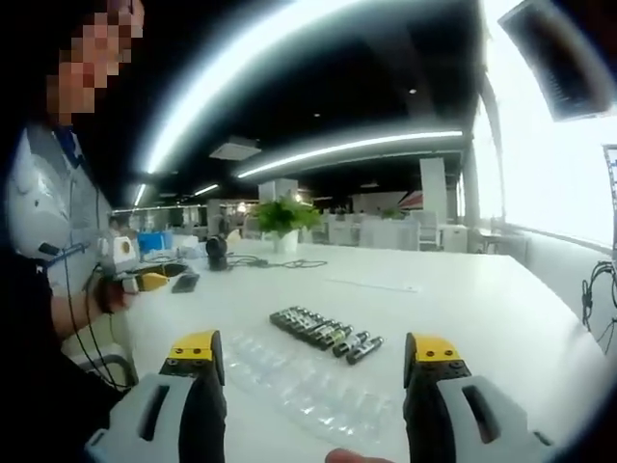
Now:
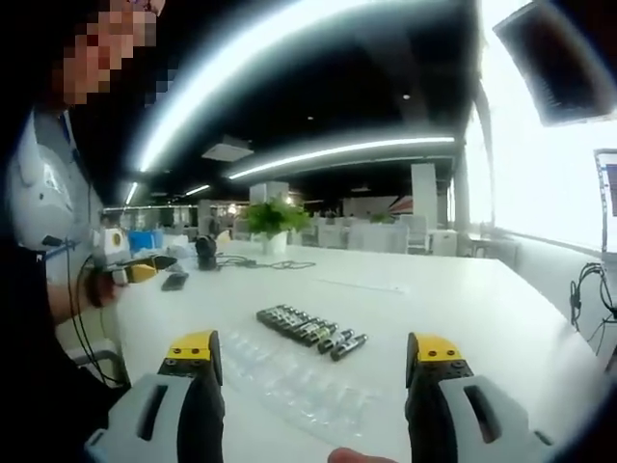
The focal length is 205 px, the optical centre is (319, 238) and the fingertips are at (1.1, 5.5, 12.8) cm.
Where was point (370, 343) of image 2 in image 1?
[386, 346]
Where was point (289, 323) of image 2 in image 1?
[304, 326]
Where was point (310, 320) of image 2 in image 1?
[325, 322]
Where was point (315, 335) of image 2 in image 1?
[330, 338]
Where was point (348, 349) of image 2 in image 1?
[364, 352]
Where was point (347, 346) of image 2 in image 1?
[363, 350]
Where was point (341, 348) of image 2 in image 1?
[357, 352]
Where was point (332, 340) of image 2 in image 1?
[347, 343]
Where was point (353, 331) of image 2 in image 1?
[368, 333]
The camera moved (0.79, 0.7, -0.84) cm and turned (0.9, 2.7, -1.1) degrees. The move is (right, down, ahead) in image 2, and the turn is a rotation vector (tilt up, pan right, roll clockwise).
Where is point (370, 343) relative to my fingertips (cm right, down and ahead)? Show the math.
Match in image 1: (386, 346)
Lens distortion: too large to triangulate
Depth ≈ 28.5 cm
Right of the camera ≈ 8.0 cm
Down from the camera ≈ 16.6 cm
From the fingertips = (right, down, depth) - fingertips = (8.0, 16.6, 28.5) - (1.1, 5.5, 12.8) = (6.9, 11.1, 15.7) cm
Between the fingers? no
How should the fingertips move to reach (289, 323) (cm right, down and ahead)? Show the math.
Match in image 1: (304, 326)
Lens distortion: small
Without the rotation = (304, 326) rotated by (-0.9, -2.7, 1.1) degrees = (292, 330)
Shift in y = 330 - 323 = 7 px, too small to triangulate
Depth ≈ 33.4 cm
Right of the camera ≈ -5.3 cm
Down from the camera ≈ 14.9 cm
From the fingertips = (right, down, depth) - fingertips = (-5.3, 14.9, 33.4) - (1.1, 5.5, 12.8) = (-6.4, 9.4, 20.6) cm
Between the fingers? no
